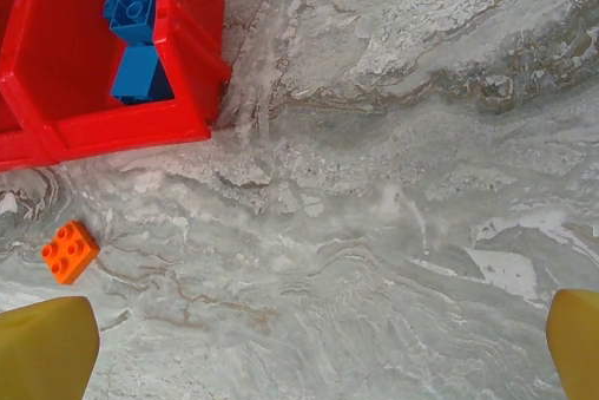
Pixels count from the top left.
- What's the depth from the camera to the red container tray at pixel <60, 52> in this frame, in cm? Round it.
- Looks like 32 centimeters.
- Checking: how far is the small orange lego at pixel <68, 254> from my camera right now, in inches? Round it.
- Maybe 12 inches.
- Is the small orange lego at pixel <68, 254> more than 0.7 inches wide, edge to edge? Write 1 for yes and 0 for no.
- 1
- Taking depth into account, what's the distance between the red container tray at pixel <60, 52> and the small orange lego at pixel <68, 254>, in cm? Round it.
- roughly 14 centimeters
